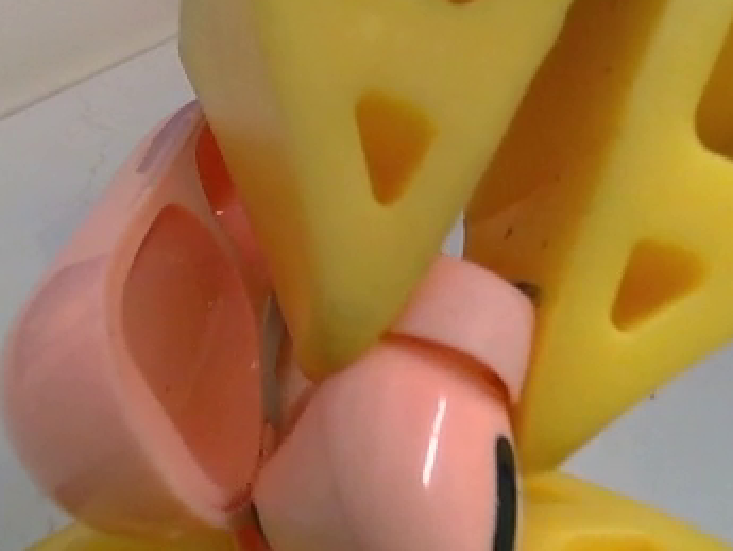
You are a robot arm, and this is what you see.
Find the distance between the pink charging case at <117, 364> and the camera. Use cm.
5.6cm
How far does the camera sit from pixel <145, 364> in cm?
6.1cm
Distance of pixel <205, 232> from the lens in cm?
6.9cm
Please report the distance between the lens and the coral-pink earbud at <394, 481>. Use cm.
5.1cm
